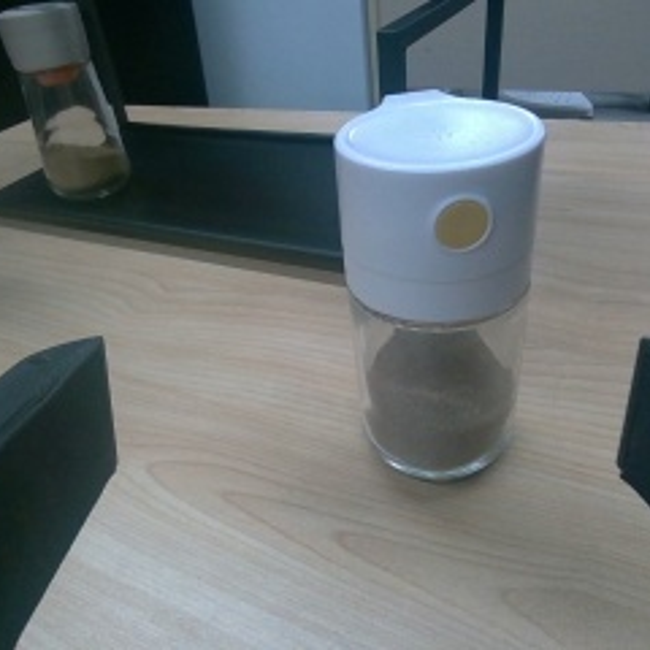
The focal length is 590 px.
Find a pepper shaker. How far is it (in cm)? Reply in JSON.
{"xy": [437, 277], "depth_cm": 18.9}
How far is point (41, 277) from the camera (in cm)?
44.1
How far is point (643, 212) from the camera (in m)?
0.422
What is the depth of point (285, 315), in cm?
36.9
